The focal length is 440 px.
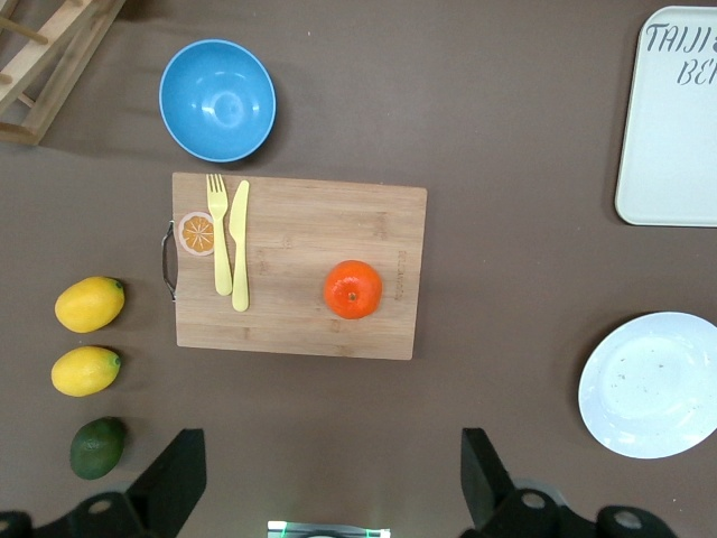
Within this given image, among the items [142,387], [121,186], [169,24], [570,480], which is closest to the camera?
[169,24]

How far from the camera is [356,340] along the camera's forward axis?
60.2 cm

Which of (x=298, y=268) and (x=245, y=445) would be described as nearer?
(x=298, y=268)

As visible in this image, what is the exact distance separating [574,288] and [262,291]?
0.43 meters

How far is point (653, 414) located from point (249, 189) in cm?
66.0

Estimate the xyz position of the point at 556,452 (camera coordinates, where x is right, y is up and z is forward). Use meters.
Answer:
(0.295, -0.271, 0.654)

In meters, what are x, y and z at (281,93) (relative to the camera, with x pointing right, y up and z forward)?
(-0.101, 0.227, 0.546)

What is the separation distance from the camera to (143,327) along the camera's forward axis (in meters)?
0.60

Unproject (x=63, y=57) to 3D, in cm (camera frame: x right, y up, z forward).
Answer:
(-35.8, 25.8, 51.5)

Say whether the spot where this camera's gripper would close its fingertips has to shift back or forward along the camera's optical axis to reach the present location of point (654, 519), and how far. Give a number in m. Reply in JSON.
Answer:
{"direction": "back", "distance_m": 0.070}

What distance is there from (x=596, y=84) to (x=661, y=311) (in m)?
0.33

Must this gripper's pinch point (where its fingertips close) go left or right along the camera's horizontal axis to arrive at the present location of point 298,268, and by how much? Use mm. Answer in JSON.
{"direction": "left", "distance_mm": 75}

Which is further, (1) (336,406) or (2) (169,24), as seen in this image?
(1) (336,406)

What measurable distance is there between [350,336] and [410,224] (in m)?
0.17

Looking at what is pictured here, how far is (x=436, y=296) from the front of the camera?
1.977ft

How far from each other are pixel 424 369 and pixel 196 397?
0.33m

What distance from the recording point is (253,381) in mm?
622

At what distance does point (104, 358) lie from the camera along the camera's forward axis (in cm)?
57.4

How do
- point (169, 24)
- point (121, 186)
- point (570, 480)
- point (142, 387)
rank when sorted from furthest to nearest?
point (570, 480), point (142, 387), point (121, 186), point (169, 24)

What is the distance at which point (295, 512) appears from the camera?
2.187 ft

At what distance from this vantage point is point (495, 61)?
21.33 inches

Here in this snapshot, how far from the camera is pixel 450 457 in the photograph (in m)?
0.65

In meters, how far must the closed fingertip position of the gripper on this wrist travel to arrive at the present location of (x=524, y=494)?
0.08

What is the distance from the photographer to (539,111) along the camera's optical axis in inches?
21.85

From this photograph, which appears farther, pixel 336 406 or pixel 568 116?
pixel 336 406

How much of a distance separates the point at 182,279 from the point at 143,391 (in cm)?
18.3

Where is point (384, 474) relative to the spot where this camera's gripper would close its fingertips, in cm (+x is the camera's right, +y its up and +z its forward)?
(4.5, -24.2, 49.1)
